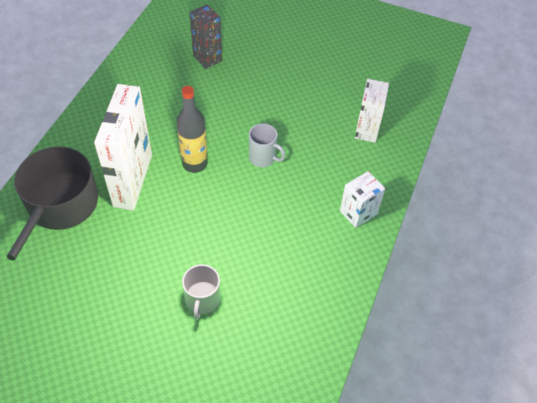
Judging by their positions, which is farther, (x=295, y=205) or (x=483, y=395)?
(x=483, y=395)

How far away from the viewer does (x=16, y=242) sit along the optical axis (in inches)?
63.79

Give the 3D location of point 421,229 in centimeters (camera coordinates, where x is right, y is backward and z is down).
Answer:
(60.7, -264.3, 11.1)

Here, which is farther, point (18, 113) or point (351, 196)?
point (18, 113)

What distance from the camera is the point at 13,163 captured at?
9.081ft

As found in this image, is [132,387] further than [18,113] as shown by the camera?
No

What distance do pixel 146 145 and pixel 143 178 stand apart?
0.09 m

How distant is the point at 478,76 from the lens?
3134 mm

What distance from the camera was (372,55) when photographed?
2.22 metres

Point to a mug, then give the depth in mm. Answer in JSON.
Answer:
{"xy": [201, 286], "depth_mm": 1716}

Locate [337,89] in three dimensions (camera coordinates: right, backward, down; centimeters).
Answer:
(22.1, -213.0, -35.8)

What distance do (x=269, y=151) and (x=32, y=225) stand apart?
0.67 metres

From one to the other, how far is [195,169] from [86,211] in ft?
1.07

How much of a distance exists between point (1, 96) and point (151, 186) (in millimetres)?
1449

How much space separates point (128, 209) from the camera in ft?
6.05

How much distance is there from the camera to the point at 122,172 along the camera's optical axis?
170.2 cm

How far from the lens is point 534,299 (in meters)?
2.48

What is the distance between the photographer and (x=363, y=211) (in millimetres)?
1785
